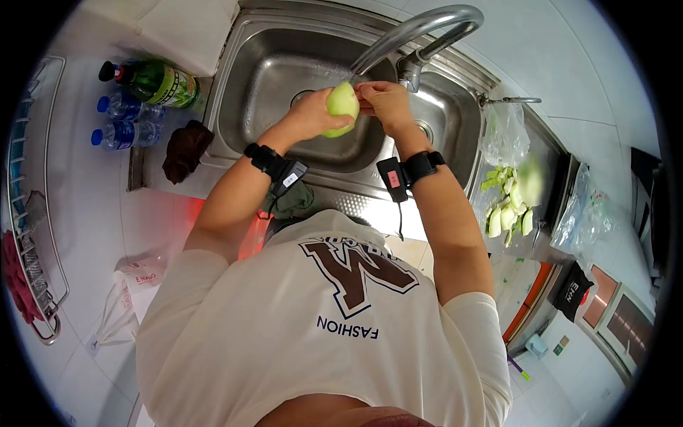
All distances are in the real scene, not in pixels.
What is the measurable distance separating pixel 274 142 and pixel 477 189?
1.852ft

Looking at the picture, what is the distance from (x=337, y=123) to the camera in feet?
1.096

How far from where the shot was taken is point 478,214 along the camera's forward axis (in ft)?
1.872

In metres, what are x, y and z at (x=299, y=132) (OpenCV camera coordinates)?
(-0.055, -0.136, 0.313)

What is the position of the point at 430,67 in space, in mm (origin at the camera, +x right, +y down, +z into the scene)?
(246, -398, 421)

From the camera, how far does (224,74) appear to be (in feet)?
1.217

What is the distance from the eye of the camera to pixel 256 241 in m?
0.674

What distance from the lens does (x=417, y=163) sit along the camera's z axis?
0.972 feet

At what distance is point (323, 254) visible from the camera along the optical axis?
0.280 m

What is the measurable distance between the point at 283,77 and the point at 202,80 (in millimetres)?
251

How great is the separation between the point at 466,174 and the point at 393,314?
576mm

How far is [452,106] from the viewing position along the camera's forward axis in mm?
557

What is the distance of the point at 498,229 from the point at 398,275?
0.539 metres

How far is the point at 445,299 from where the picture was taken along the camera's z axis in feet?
0.799

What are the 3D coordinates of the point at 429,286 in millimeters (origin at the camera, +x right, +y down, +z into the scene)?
(123, 85, 259)

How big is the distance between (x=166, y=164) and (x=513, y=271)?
178.2 centimetres

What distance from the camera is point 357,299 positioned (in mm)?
220
